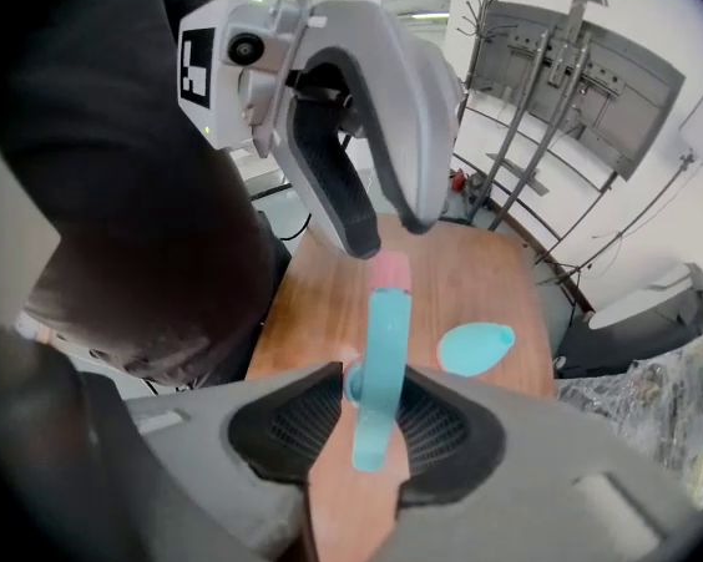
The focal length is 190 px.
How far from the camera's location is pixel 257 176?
177.8 centimetres

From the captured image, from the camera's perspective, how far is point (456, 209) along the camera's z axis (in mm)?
1505

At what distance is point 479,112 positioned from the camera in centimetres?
90.3

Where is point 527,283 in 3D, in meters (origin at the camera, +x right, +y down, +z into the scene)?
(0.421, 0.012, 0.344)

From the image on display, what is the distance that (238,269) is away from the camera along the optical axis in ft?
0.854

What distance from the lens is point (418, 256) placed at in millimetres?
395

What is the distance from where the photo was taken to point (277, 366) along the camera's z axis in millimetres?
302

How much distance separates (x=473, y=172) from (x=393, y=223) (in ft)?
5.556

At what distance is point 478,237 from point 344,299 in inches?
14.62

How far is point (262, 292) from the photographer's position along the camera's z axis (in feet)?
1.032

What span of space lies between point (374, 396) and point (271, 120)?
158mm

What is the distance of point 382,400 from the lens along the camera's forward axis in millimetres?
74

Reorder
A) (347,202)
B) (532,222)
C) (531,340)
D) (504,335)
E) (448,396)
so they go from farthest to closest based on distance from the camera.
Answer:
(532,222)
(531,340)
(504,335)
(347,202)
(448,396)

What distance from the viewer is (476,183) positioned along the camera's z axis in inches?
52.81

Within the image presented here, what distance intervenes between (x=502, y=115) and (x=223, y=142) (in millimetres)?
1654

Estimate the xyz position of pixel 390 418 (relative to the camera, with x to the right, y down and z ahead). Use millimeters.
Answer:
(17, 63, 75)

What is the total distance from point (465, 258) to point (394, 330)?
397mm

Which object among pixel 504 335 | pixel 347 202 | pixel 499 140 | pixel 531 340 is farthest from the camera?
pixel 499 140

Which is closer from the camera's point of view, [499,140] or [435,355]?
[435,355]

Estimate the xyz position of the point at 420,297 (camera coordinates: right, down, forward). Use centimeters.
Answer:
(13.3, 3.2, 34.9)

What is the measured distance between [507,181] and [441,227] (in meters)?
1.323

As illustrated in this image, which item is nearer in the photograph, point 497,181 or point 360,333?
point 360,333
